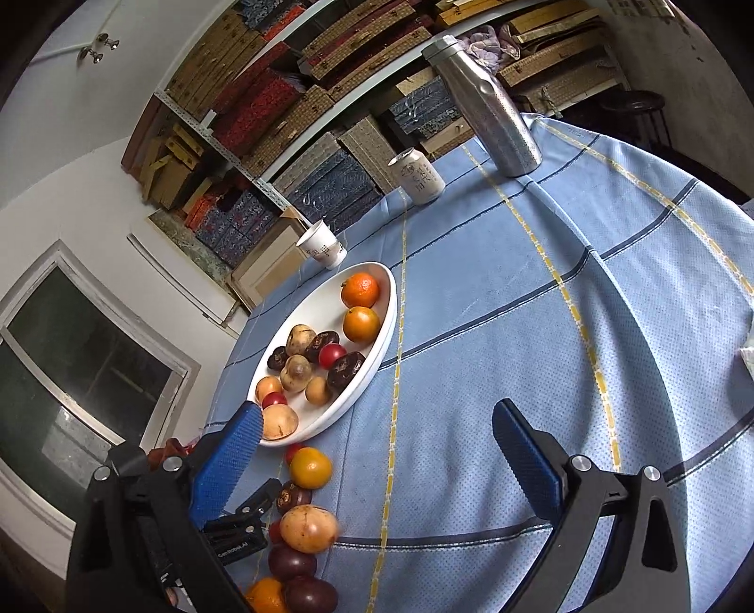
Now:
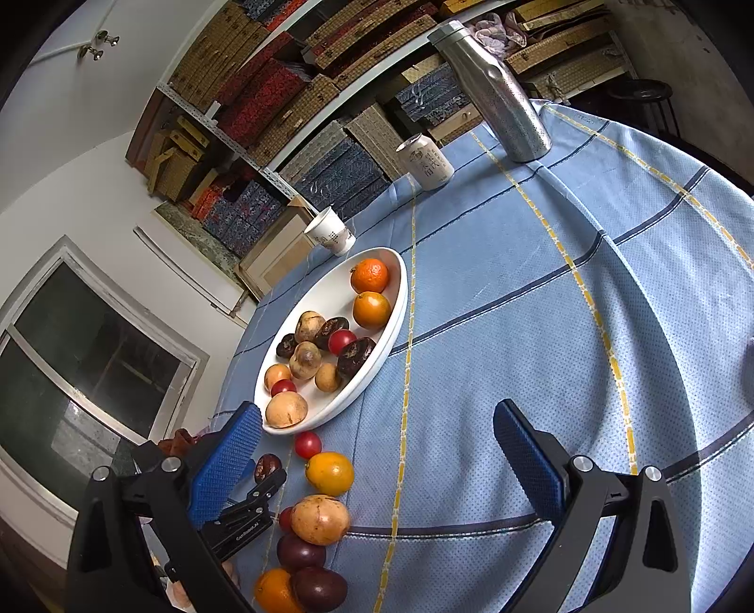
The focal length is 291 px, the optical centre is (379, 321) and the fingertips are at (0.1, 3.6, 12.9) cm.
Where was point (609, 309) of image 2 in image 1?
[595, 324]
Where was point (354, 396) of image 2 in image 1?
[343, 410]
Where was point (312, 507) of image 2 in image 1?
[300, 514]
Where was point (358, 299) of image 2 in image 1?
[349, 313]
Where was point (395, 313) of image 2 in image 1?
[384, 328]
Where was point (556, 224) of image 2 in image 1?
[544, 239]
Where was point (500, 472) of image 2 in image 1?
[487, 484]
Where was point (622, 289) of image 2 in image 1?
[609, 304]
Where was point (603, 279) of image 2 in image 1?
[590, 295]
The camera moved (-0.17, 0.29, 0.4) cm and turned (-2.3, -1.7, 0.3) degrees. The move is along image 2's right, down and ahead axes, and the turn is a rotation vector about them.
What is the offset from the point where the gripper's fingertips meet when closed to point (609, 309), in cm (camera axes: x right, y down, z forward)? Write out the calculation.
In image 1: (595, 324)
Lens distortion: too large to triangulate
Depth ≈ 14.1 cm
Right of the camera ≈ 14.5 cm
Down from the camera ≈ -0.8 cm
From the fingertips = (right, down, depth) - fingertips = (14.5, -0.8, 14.1) - (0.1, 3.6, 12.9) = (14.4, -4.4, 1.2) cm
Between the fingers? no
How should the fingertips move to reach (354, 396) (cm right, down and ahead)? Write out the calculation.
In image 1: (343, 410)
Lens distortion: small
With the camera's turn undone = (343, 410) rotated by (2.3, 1.7, -0.3) degrees = (353, 397)
Shift in x = 353 - 354 = -1 px, too small to triangulate
Depth ≈ 23.9 cm
Right of the camera = (x - centre x) × depth / focal length = (354 - 379) × 23.9 / 291 = -2.1 cm
Down from the camera = (y - centre y) × depth / focal length = (396 - 321) × 23.9 / 291 = 6.2 cm
From the fingertips = (right, down, depth) - fingertips = (-2.1, 6.2, 23.9) - (0.1, 3.6, 12.9) = (-2.2, 2.6, 11.0) cm
Between the fingers? no
